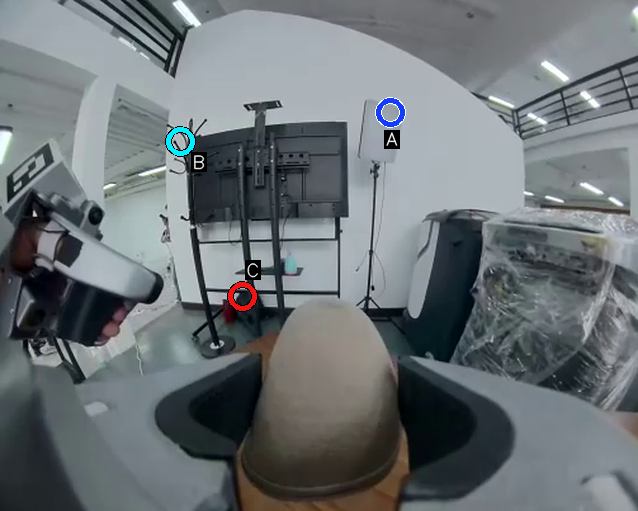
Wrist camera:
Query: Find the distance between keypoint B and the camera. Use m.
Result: 1.51 m
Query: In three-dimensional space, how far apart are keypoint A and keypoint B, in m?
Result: 1.89 m
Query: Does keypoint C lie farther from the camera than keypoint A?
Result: Yep
